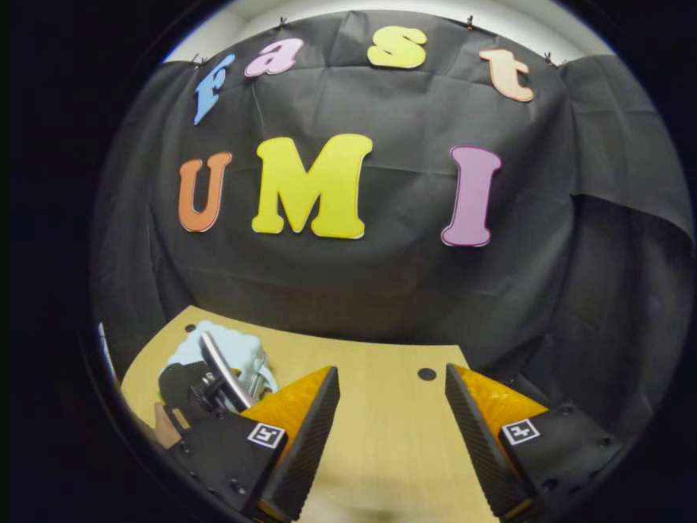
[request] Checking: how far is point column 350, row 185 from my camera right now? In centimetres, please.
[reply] 65.0 centimetres
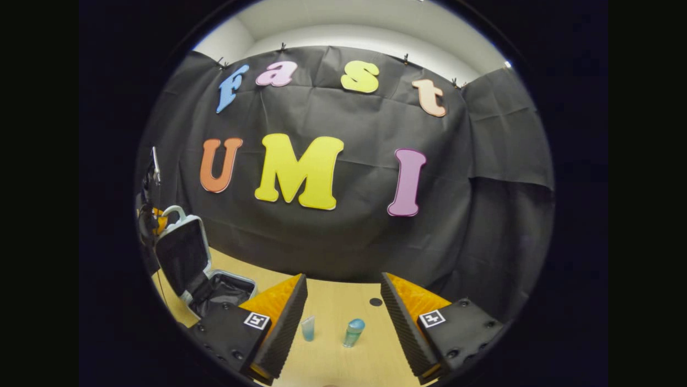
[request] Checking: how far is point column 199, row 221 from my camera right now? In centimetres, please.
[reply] 51.1 centimetres
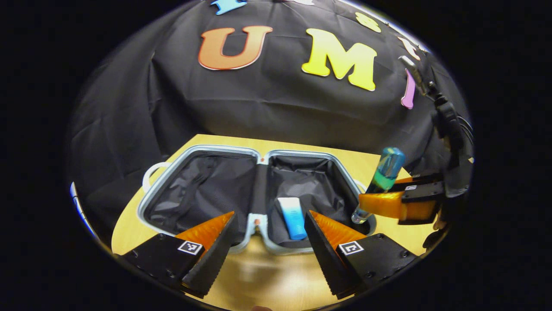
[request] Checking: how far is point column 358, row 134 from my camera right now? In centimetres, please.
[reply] 57.7 centimetres
